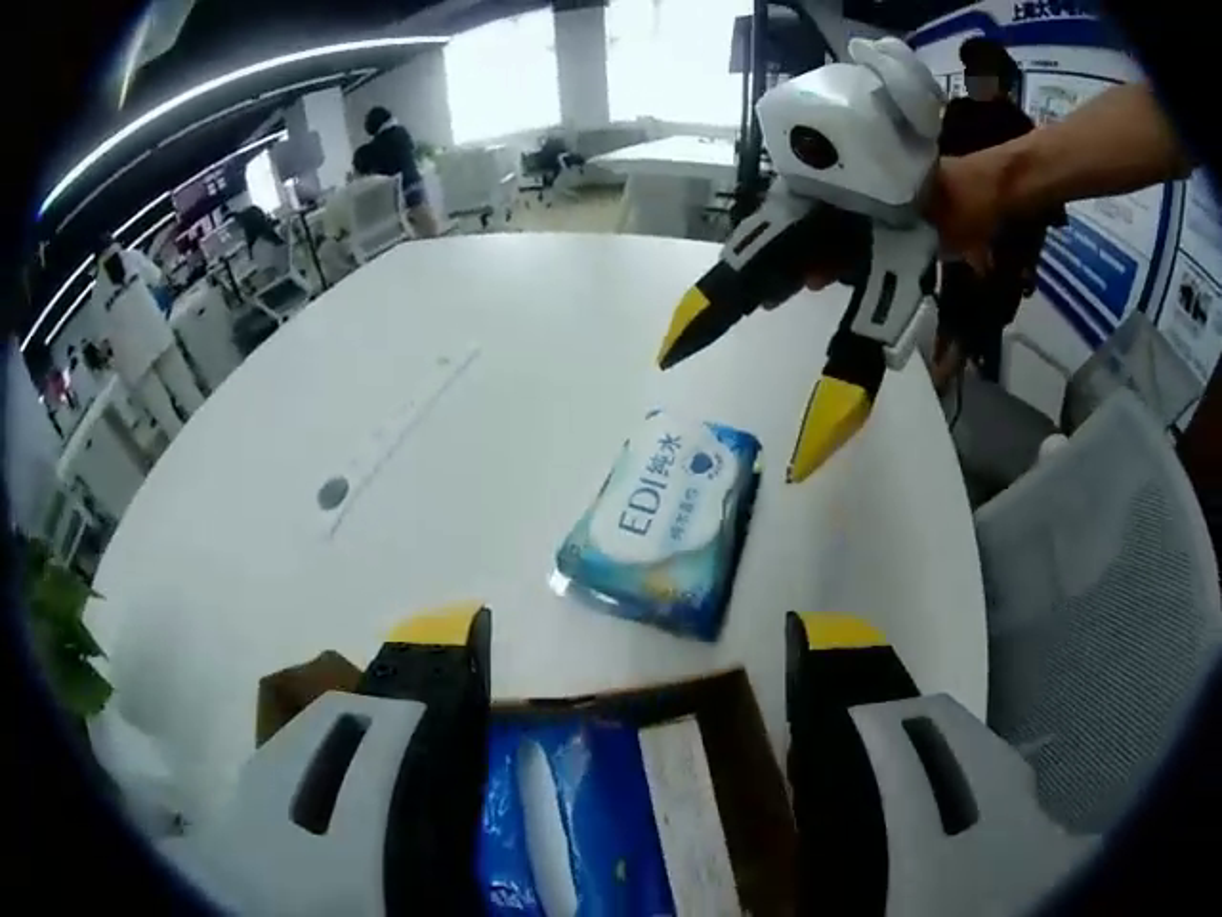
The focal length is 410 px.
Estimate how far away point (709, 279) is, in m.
0.20
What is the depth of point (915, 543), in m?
0.27
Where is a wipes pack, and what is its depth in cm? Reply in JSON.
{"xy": [655, 549], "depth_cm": 21.3}
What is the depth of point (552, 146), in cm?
354.6
